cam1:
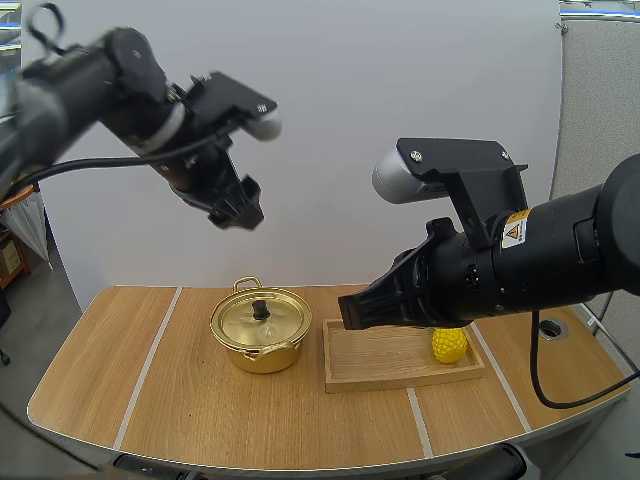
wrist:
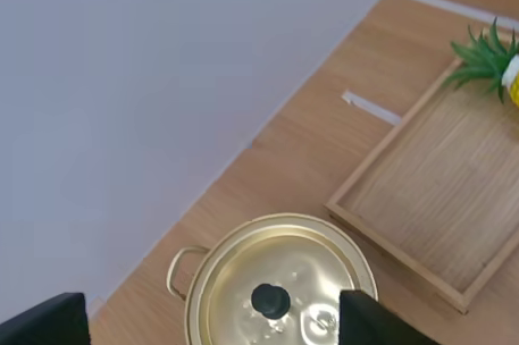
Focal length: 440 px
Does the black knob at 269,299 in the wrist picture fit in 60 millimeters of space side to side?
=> yep
